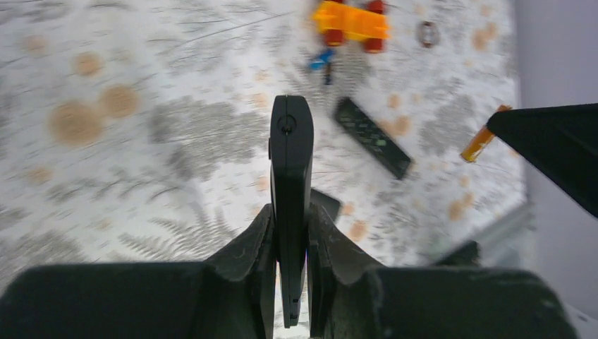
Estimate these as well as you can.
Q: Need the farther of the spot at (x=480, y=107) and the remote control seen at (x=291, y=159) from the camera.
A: The spot at (x=480, y=107).
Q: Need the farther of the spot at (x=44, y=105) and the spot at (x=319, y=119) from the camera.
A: The spot at (x=319, y=119).
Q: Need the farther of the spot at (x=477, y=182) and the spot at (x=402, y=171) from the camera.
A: The spot at (x=477, y=182).
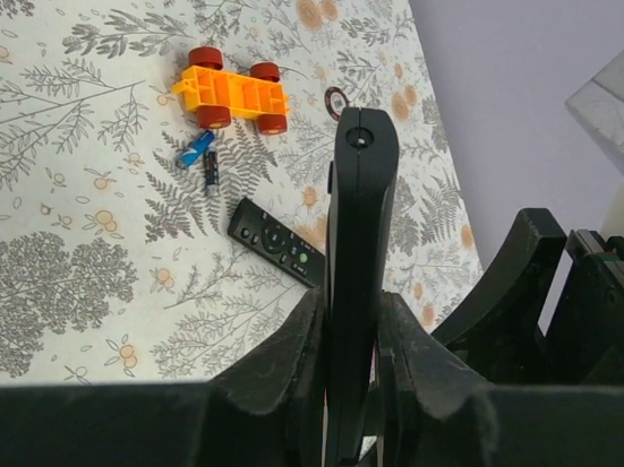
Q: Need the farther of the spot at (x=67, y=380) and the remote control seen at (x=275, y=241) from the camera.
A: The remote control seen at (x=275, y=241).
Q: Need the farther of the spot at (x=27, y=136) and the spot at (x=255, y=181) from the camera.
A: The spot at (x=255, y=181).
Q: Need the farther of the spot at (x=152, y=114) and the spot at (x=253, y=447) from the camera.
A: The spot at (x=152, y=114).
